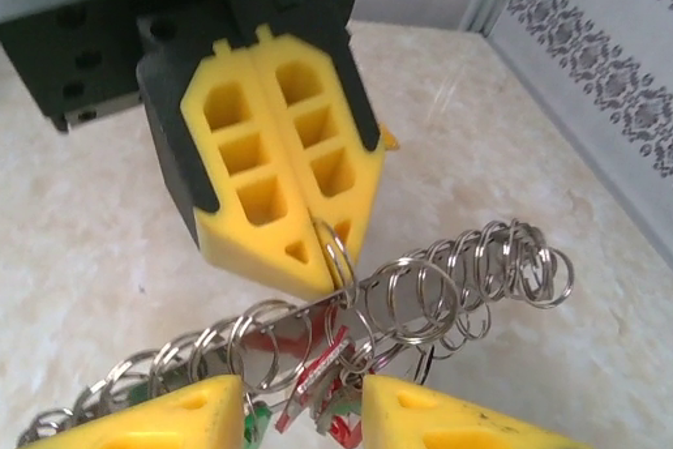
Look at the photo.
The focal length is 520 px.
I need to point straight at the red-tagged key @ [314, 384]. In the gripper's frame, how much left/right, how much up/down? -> Right 0.3 cm / down 2.2 cm.
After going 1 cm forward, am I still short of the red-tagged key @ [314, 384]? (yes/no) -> Yes.
